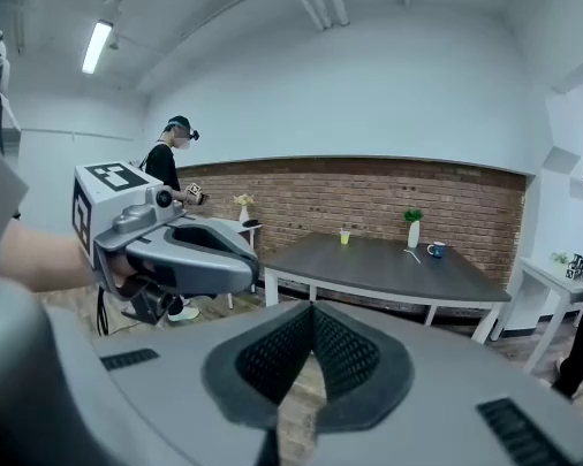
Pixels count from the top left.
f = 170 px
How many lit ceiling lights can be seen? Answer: There is one lit ceiling light.
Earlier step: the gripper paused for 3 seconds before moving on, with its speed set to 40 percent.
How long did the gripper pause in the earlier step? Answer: 3 seconds
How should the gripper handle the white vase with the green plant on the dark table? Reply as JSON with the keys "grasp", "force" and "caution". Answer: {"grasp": "around the body of the vase, below the leaves", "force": "gentle but firm", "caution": "keep it upright and avoid crushing the plant"}
How far is the yellow cup at (343, 236) located from the mug at (437, 249)? Answer: 25.2 inches
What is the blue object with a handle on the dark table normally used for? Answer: Drinking hot drinks
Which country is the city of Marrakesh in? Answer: Morocco
